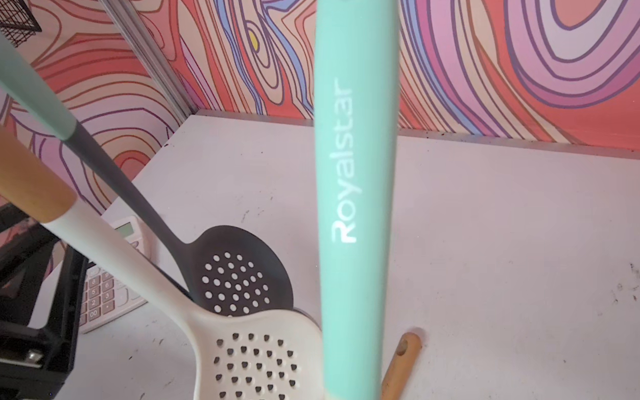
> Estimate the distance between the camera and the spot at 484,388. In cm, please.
31.1
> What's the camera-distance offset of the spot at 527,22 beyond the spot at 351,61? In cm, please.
35.7
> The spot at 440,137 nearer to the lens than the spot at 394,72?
No
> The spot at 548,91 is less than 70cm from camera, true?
Yes
